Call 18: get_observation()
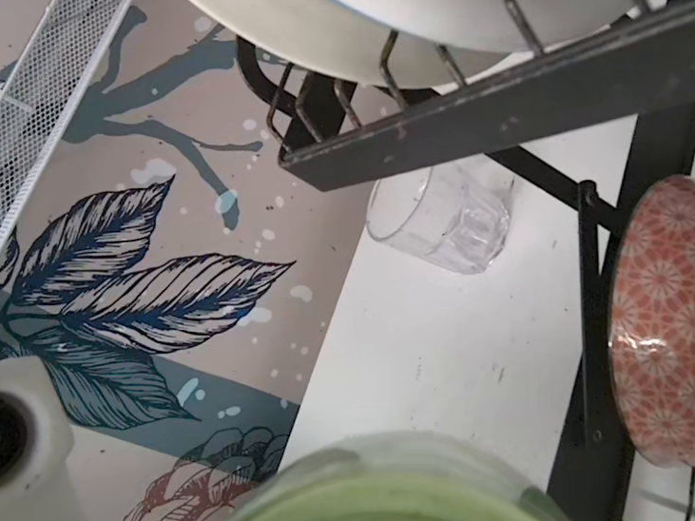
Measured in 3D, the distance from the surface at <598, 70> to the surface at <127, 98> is 65 cm.
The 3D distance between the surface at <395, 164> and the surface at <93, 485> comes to 61 cm.
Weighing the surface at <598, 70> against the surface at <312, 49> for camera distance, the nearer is the surface at <598, 70>.
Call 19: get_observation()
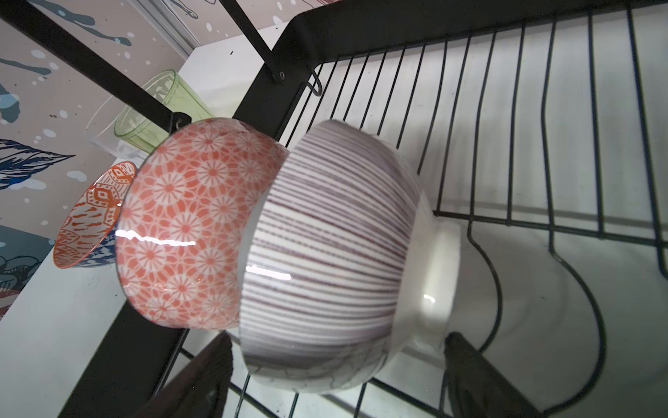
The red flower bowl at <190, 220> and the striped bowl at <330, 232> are 7 cm apart.
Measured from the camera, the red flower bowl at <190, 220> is 10 cm away.
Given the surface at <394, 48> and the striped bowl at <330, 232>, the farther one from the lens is the surface at <394, 48>.
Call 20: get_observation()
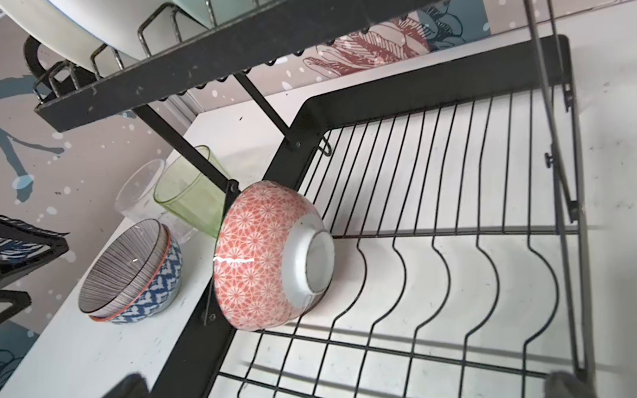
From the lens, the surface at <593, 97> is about 33 cm away.
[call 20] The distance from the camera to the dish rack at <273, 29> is 14 cm.
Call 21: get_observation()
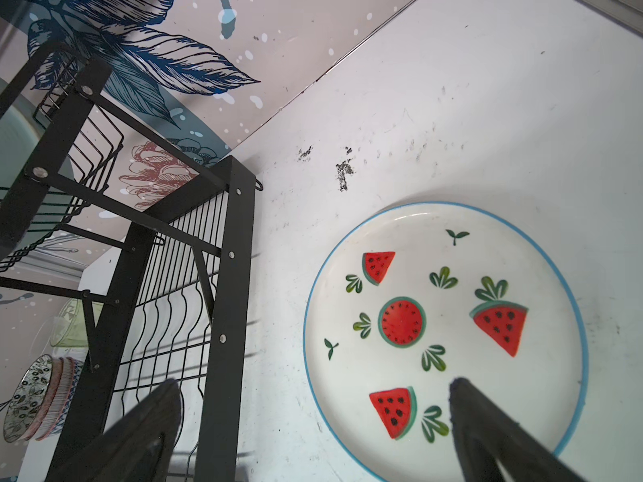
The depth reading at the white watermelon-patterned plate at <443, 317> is 22 cm.
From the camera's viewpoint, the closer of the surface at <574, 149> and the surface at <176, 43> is the surface at <574, 149>.
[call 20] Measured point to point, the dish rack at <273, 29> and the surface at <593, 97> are 33 cm apart.
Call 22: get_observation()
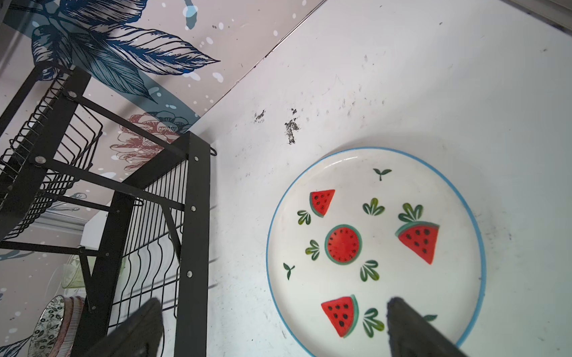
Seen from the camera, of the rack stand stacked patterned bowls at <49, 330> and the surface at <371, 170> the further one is the rack stand stacked patterned bowls at <49, 330>.
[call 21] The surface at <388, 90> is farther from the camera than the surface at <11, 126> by 11 cm.
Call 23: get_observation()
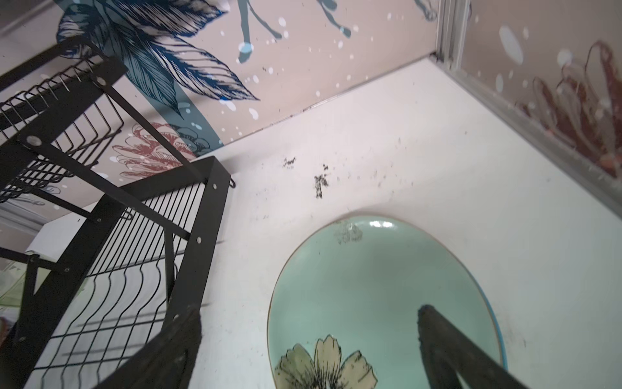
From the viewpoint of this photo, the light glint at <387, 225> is 27 cm away.
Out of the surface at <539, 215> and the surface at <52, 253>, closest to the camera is the surface at <539, 215>.
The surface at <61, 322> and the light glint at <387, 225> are 53 cm apart.
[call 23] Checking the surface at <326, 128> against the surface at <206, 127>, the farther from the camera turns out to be the surface at <206, 127>.
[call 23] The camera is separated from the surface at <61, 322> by 35 cm.
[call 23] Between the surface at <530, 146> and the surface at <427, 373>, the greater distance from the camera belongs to the surface at <530, 146>.
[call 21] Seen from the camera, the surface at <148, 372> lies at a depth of 40 cm.
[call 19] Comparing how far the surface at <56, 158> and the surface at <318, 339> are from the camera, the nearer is the surface at <318, 339>.
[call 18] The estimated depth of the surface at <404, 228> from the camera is 46 cm.
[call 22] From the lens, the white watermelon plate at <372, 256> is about 23 cm away.
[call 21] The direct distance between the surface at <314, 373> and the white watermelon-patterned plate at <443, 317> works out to 13 cm.
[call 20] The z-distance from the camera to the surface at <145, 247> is 49 cm.
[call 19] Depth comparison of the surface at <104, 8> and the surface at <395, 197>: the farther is the surface at <104, 8>.
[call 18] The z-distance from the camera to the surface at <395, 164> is 17 cm.
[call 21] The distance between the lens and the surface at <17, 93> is 20 cm.
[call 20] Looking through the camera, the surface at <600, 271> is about 26 cm away.
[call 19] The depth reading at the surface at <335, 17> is 22 cm.
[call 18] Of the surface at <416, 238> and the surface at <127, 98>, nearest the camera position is the surface at <416, 238>.
